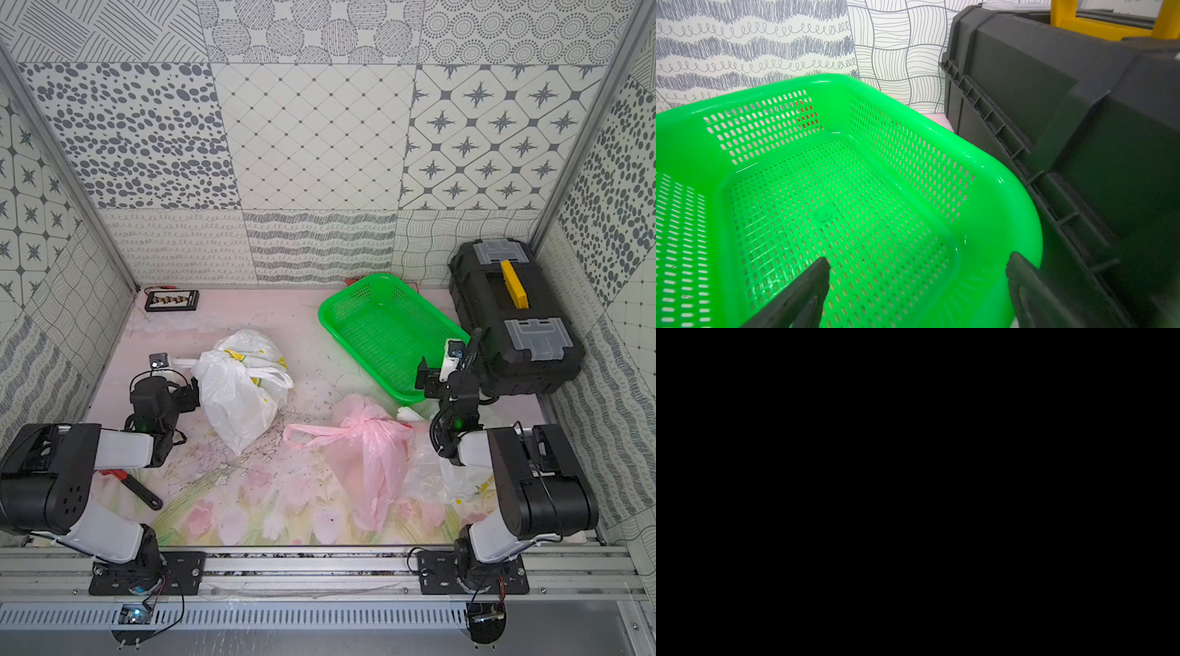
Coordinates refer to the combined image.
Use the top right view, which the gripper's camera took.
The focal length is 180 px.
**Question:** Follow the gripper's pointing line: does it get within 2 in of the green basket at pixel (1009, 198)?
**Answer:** no

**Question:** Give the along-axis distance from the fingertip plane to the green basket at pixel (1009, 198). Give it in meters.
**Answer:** 0.048

